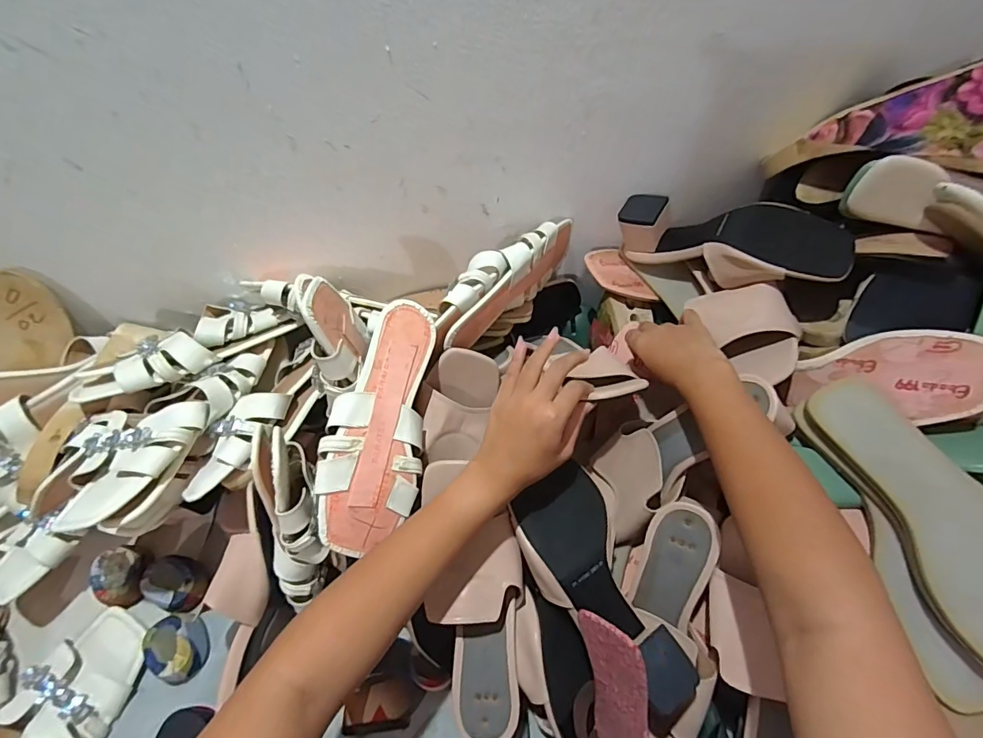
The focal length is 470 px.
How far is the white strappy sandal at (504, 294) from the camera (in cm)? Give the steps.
Edge pixels: (436, 330), (571, 220)
Actual size ≈ 19.8 cm
Size in pixels = √((571 - 436)² + (330 - 220)²) = 174 px
Depth = focal length × actual size / size in pixels = 470 × 19.8 / 174 = 53.5 cm
